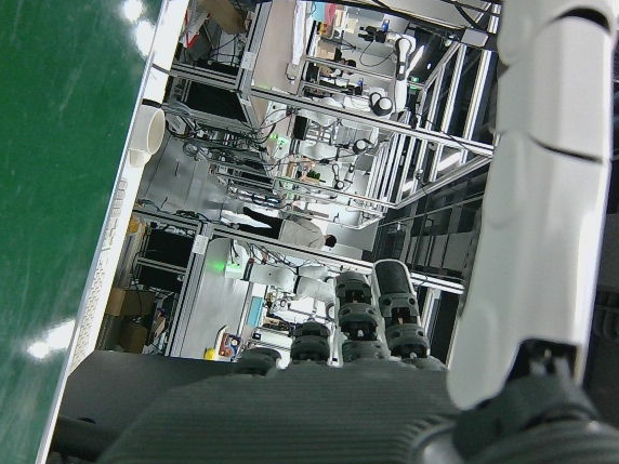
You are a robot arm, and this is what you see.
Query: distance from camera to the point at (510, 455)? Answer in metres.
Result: About 0.09 m.
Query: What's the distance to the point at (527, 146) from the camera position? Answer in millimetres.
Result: About 95 mm.
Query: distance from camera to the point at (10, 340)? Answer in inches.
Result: About 9 in.
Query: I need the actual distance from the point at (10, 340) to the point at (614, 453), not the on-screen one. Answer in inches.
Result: About 9 in.
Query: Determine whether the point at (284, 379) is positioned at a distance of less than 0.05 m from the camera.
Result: No.
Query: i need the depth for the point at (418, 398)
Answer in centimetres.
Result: About 11 cm.
